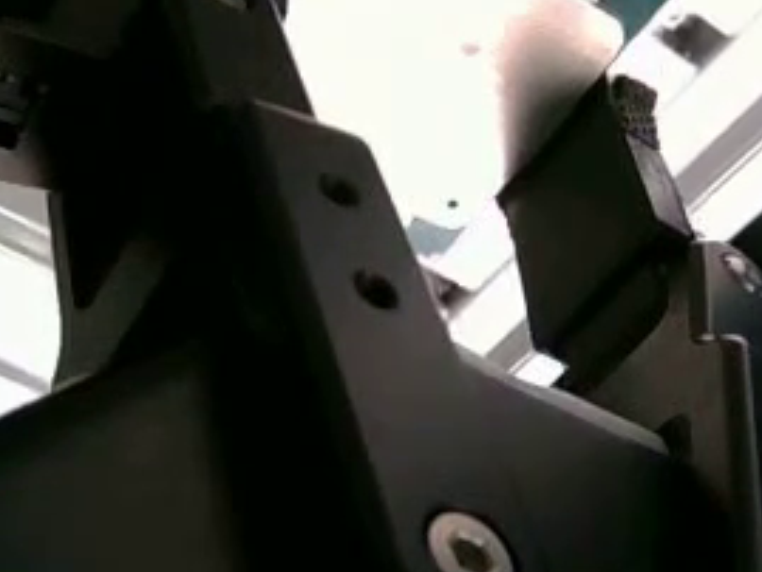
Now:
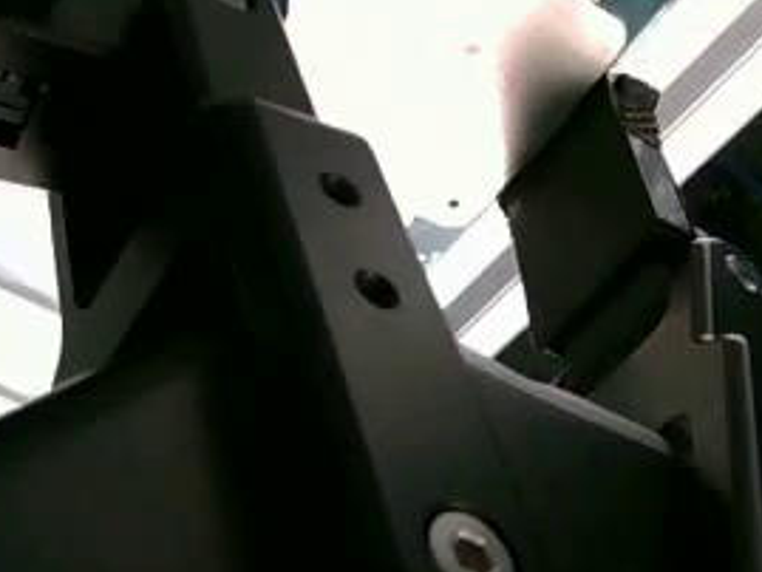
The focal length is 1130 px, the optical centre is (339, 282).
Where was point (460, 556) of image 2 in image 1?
on the gripper
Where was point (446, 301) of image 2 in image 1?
hidden
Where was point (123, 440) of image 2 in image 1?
on the gripper
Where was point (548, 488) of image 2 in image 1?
on the gripper
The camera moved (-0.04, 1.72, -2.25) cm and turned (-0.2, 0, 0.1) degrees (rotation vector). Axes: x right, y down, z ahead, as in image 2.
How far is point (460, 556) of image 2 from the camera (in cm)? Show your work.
In image 1: it moves with the camera, so can't triangulate
Depth by eye ≈ 7.1 cm
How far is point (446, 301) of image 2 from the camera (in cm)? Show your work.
In image 1: hidden, so can't triangulate
Depth by eye ≈ 29.7 cm
